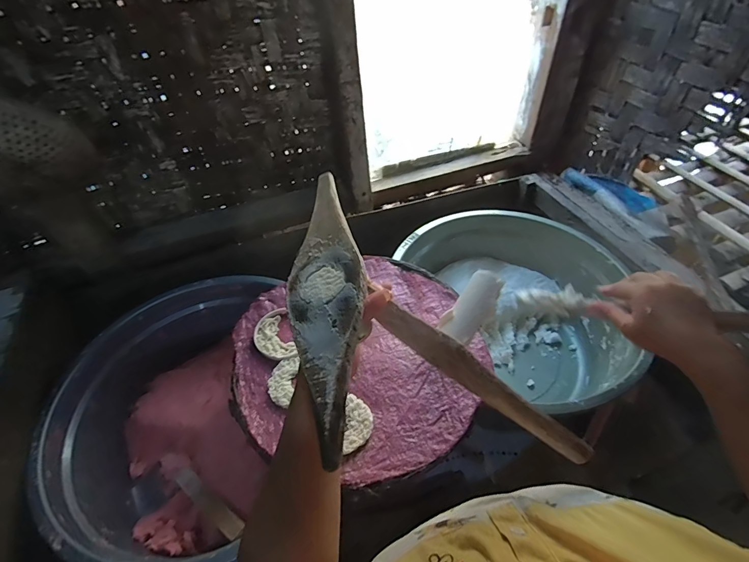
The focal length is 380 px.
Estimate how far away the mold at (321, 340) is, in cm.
30.7
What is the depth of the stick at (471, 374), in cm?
34.5
